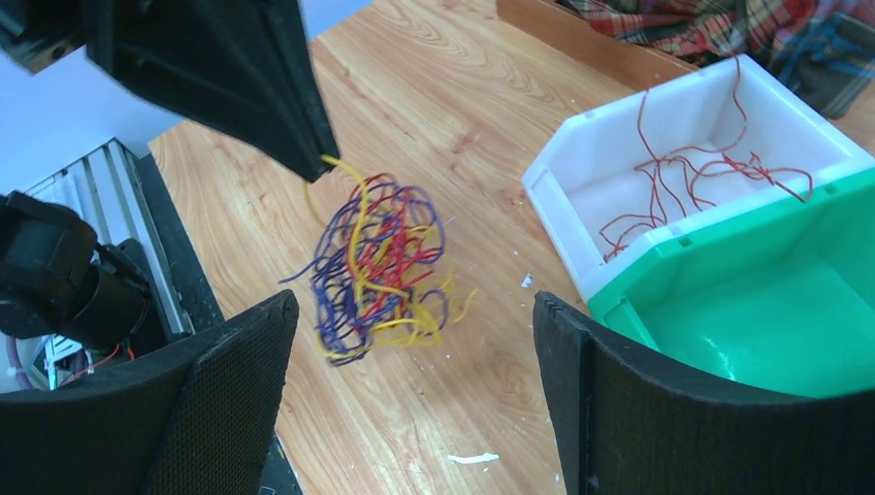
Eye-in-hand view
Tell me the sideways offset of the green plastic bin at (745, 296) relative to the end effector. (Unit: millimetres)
Lining my fingers up with the green plastic bin at (745, 296) takes a sideways move of 225mm to the right.
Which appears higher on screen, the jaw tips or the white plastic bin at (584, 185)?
In the image, the white plastic bin at (584, 185) appears higher than the jaw tips.
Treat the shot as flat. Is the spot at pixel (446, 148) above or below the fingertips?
The spot at pixel (446, 148) appears above the fingertips in the shot.
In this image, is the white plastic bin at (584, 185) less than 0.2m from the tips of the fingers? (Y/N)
N.
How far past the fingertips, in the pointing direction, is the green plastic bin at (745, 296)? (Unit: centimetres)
Looking down the gripper's axis, the fingertips are behind the green plastic bin at (745, 296) by 9.2cm.
